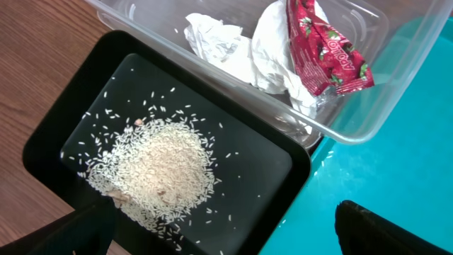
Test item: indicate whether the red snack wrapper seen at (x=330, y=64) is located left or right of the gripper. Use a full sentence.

Measured against the claw, the red snack wrapper seen at (x=330, y=64) lies right.

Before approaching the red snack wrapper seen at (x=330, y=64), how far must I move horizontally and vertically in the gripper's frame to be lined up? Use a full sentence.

In the gripper's frame, pointing the fingers straight at the red snack wrapper seen at (x=330, y=64) calls for a shift of 0.095 m right and 0.032 m up.

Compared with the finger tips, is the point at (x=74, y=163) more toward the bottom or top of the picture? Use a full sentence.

The point at (x=74, y=163) is closer to the top edge than the finger tips.

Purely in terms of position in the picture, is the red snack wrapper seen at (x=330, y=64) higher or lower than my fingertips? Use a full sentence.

In the picture, the red snack wrapper seen at (x=330, y=64) appears higher than the fingertips.

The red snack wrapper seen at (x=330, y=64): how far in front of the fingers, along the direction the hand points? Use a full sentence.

Counting only the direction the gripper points, the red snack wrapper seen at (x=330, y=64) is ahead of the jaw tips by 0.143 m.

